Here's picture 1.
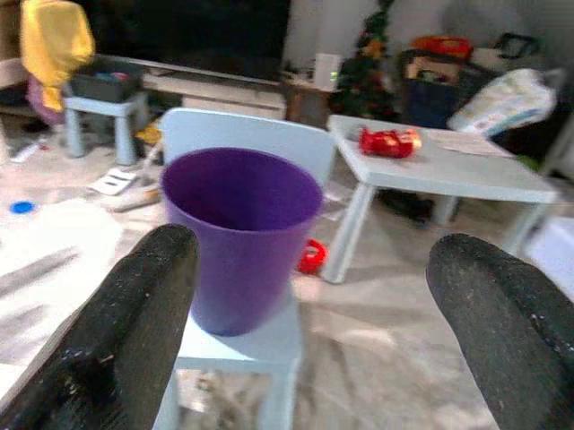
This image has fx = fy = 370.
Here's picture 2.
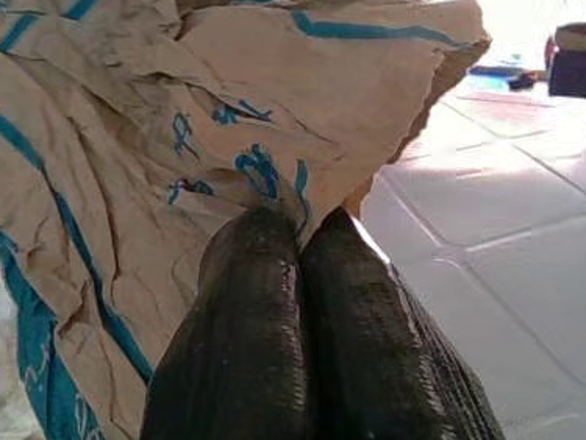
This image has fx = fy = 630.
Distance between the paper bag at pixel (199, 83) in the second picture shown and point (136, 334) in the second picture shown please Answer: The vector from the paper bag at pixel (199, 83) in the second picture shown to point (136, 334) in the second picture shown has a length of 4.8 cm.
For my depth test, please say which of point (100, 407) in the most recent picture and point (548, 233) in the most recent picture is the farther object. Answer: Comparing how far point (100, 407) in the most recent picture and point (548, 233) in the most recent picture are from the camera, the farther is point (548, 233) in the most recent picture.
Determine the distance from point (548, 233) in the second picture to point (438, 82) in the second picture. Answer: The straight-line distance between point (548, 233) in the second picture and point (438, 82) in the second picture is 28.6 cm.
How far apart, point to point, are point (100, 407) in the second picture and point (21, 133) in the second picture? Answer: Measured in 3D, the distance from point (100, 407) in the second picture to point (21, 133) in the second picture is 6.0 cm.
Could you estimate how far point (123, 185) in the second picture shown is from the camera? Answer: Point (123, 185) in the second picture shown lies at roughly 12.1 cm from the camera.
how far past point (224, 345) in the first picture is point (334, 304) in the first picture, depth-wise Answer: The camera's distance to point (334, 304) in the first picture is greater than its distance to point (224, 345) in the first picture by 50.9 cm.
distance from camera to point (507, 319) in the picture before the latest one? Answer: Along the camera's viewing axis, point (507, 319) in the picture before the latest one is 7.0 cm out.
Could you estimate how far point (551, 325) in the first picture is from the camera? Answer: The camera is separated from point (551, 325) in the first picture by 6.1 cm.
